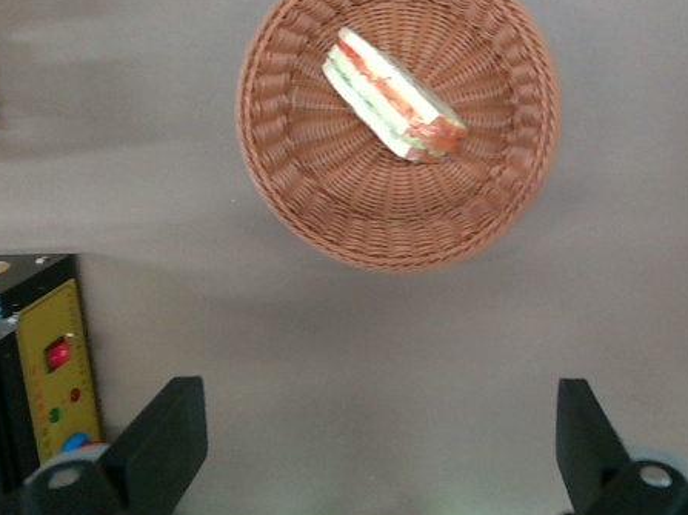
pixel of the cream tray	Not in frame.
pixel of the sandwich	(393, 99)
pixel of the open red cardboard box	Not in this picture.
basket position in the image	(290, 189)
